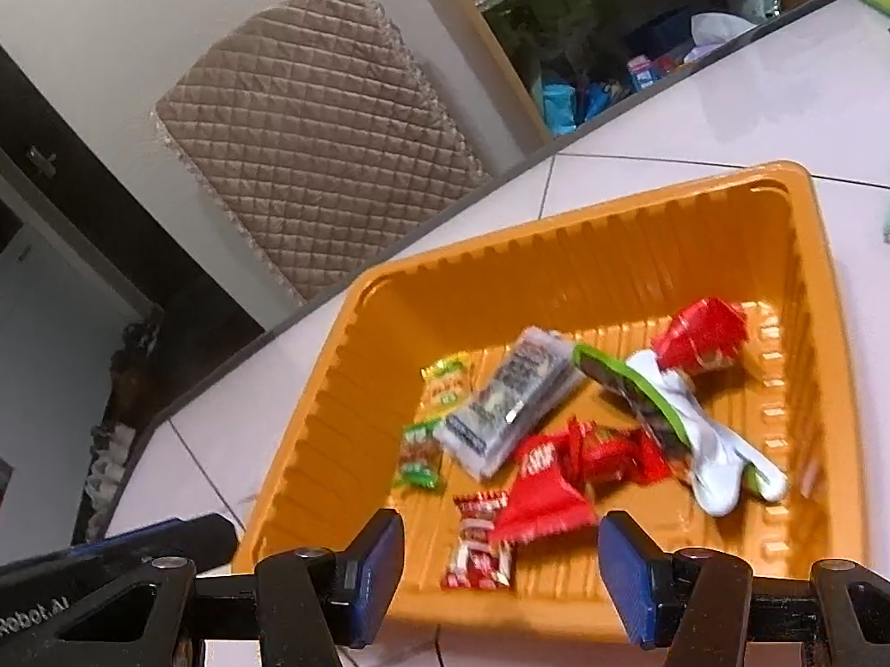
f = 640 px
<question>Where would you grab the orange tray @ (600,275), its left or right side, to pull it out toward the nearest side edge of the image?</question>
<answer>right</answer>
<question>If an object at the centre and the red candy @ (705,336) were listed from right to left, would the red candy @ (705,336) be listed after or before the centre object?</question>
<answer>before</answer>
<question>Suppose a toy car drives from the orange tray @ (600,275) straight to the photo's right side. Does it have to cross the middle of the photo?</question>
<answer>no</answer>
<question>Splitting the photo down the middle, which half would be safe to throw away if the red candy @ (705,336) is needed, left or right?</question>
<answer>left</answer>
